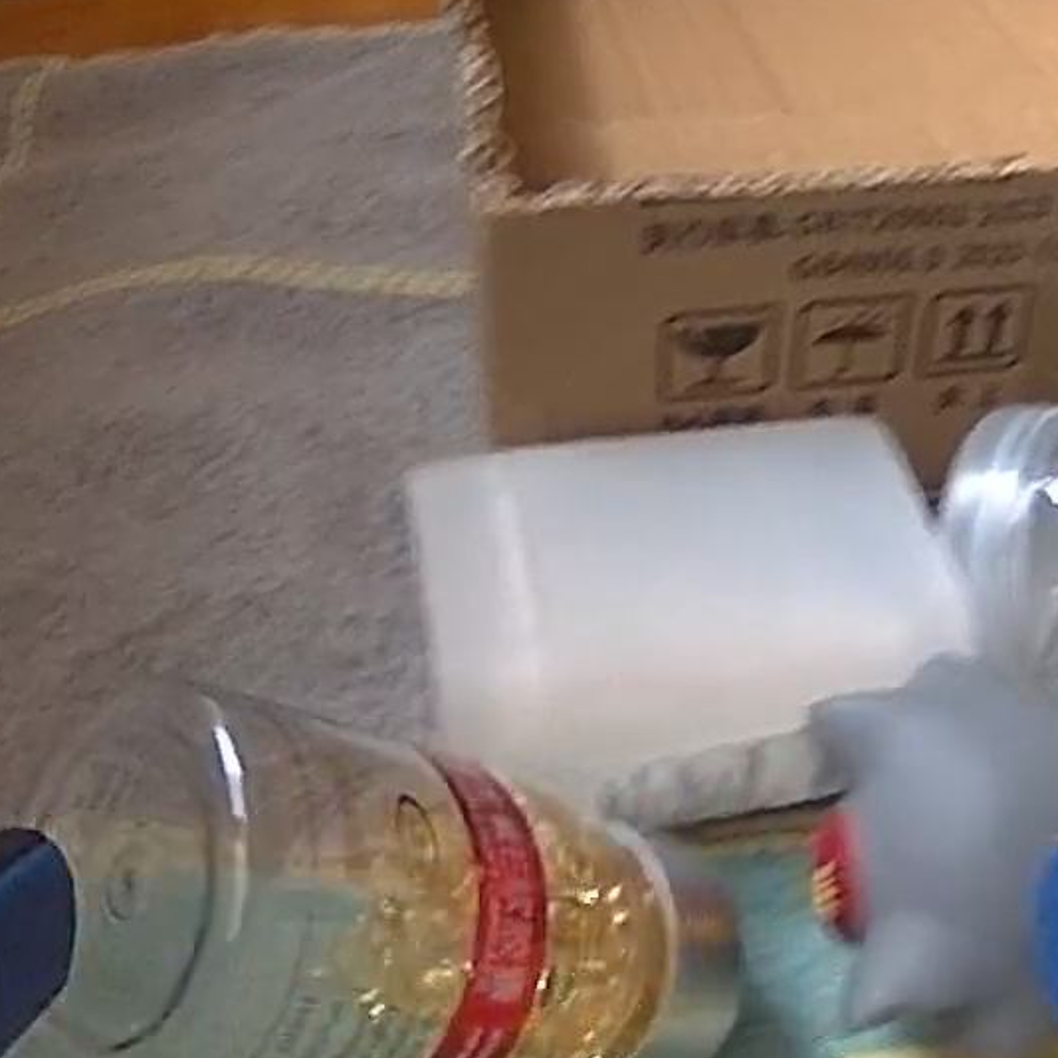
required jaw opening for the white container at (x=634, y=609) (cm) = 8.2
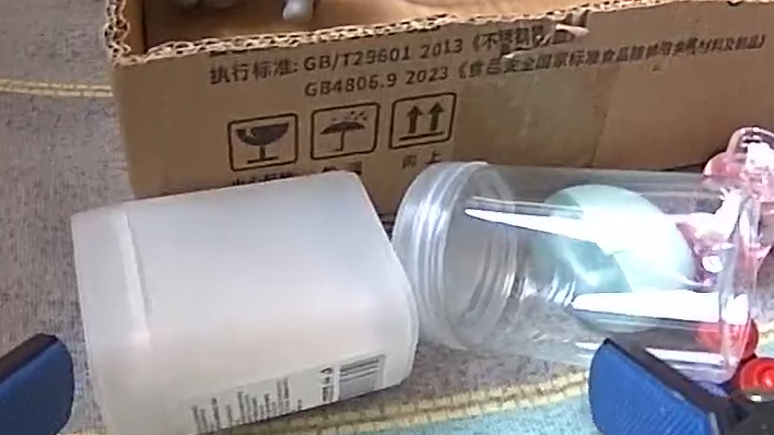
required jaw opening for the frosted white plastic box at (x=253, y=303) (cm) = 8.1
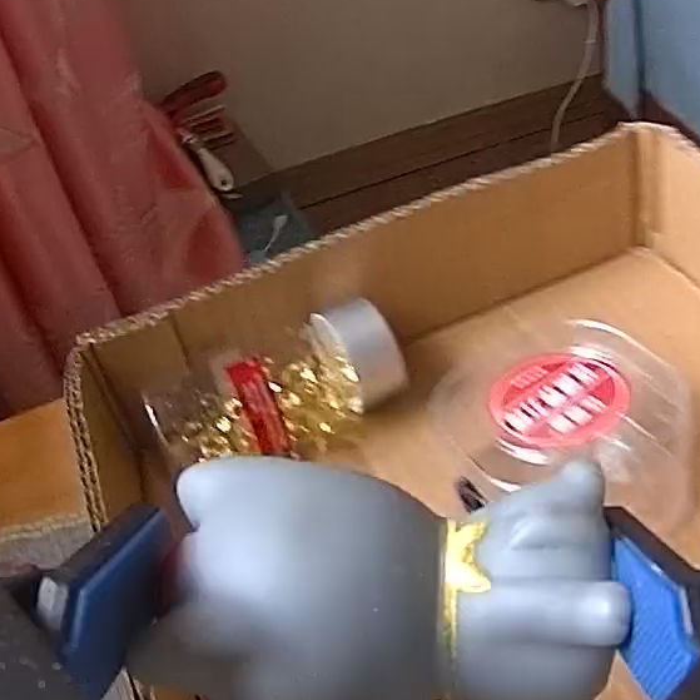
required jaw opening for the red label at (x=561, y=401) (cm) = 4.5
